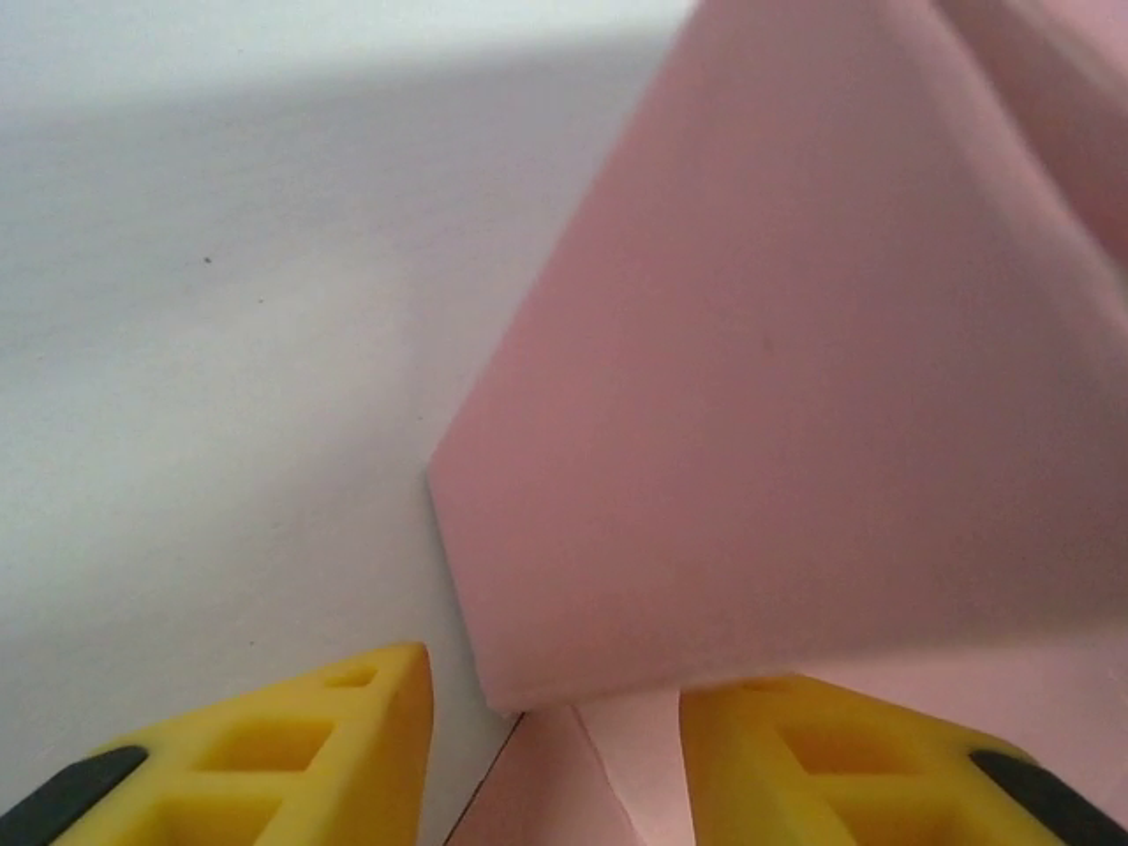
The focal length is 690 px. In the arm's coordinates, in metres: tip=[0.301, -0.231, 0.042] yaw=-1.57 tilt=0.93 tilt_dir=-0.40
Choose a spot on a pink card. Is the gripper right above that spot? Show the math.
Pink card: at (797, 413)
Going straight down, the gripper lands at: (572, 679)
Offset right in the picture ≈ -0.007 m, after correcting for the viewing angle (in raw pixels, the point is right of the landing spot)
Offset up in the picture ≈ 0.019 m
Picture right, in the arm's axes = (cos(yaw), sin(yaw)) = (cos(-1.57), sin(-1.57)) = (0.001, -1.000)
Picture up, in the arm's axes = (-sin(yaw), cos(yaw)) = (1.000, 0.001)
Move = offset right × picture right + offset up × picture up = -0.007 × (0.001, -1.000) + 0.019 × (1.000, 0.001) = (0.019, 0.007) m
Target = tip + move = (0.301, -0.231) + (0.019, 0.007) = (0.320, -0.224) m
Distance to move = √(0.019² + 0.007²) = 0.02025 m
Lined up (within 0.02 m)? 0.02025 ≥ 0.02, so no
